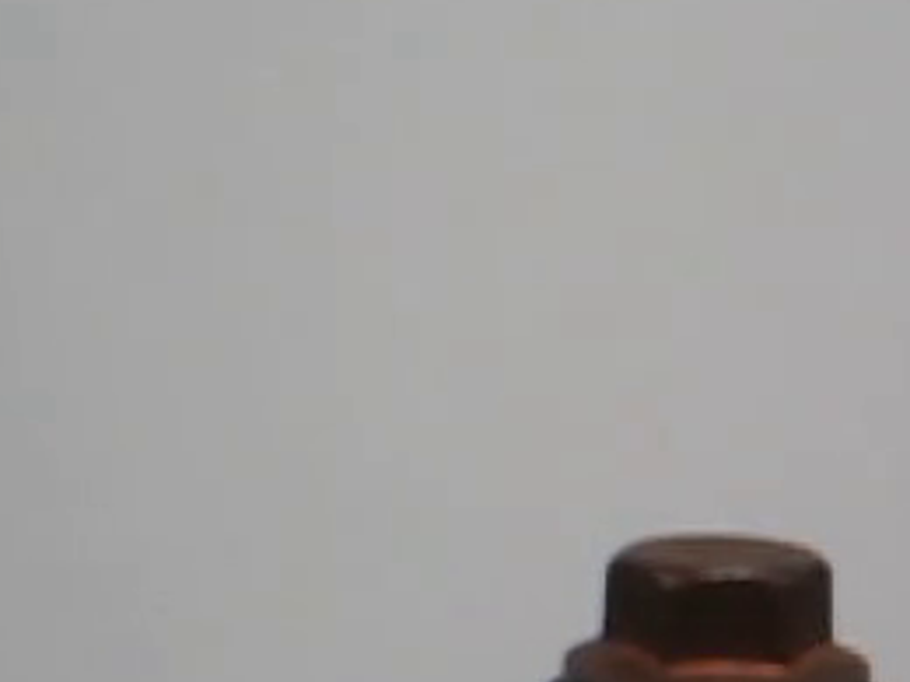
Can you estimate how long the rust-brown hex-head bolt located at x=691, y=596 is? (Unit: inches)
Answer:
0.6 inches
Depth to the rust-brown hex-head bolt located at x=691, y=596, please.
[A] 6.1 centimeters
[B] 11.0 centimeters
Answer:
B
